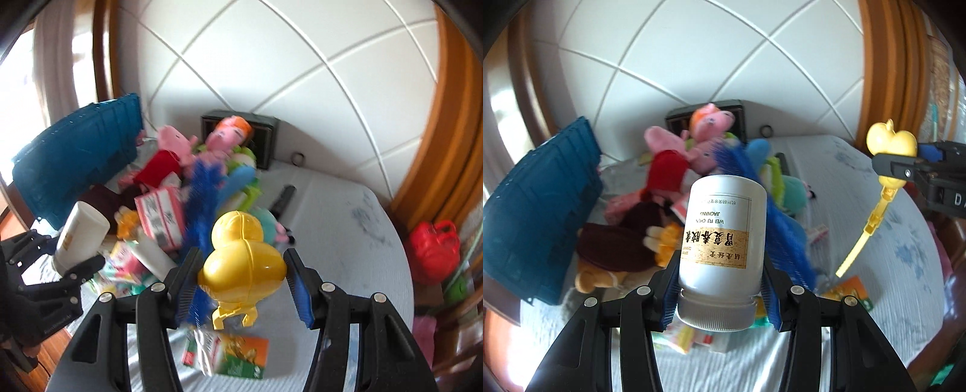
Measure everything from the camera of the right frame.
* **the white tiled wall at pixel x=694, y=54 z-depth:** 52.3 cm
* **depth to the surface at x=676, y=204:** 28.3 cm
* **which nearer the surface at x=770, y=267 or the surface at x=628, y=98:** The surface at x=770, y=267
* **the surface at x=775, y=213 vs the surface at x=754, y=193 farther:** The surface at x=775, y=213
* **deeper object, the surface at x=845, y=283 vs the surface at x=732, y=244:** The surface at x=845, y=283
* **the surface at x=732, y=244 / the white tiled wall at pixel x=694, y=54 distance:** 73.9 cm
